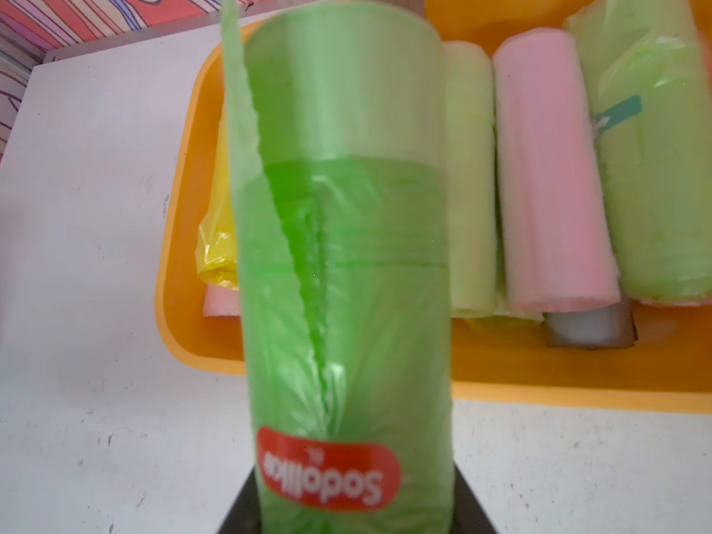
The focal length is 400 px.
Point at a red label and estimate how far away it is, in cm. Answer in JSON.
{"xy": [328, 475], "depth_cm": 6.7}
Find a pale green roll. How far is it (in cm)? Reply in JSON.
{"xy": [471, 116], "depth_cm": 21.0}
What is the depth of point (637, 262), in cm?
17.5
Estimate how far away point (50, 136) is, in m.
0.506
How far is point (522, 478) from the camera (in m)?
0.238
